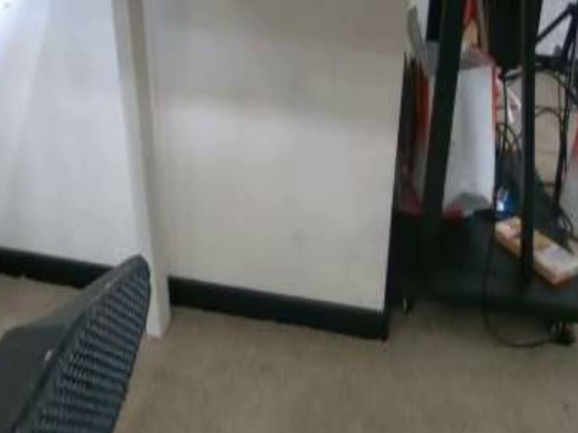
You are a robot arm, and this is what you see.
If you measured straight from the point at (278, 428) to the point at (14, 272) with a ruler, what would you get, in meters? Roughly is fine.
0.64
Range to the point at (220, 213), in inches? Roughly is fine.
40
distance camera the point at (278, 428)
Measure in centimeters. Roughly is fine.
88
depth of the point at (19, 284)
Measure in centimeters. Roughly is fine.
114
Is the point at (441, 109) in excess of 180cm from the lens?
No.
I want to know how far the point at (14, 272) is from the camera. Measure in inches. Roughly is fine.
45
